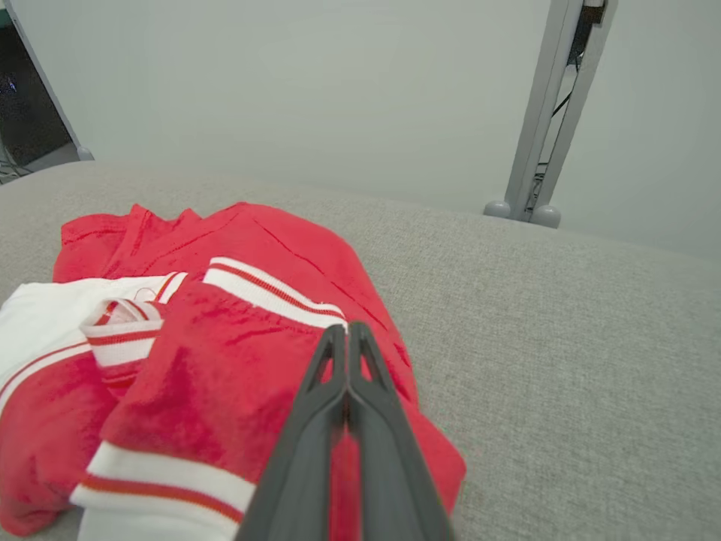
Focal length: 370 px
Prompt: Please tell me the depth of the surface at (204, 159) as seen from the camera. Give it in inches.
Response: 27.7 inches

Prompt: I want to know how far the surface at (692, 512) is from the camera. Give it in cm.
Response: 14.3 centimeters

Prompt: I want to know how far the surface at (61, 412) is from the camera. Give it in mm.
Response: 128 millimeters

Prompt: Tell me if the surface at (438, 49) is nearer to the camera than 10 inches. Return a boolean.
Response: false

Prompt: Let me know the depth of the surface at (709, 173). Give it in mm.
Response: 442 millimeters

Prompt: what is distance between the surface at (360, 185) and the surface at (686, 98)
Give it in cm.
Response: 41.9 centimeters

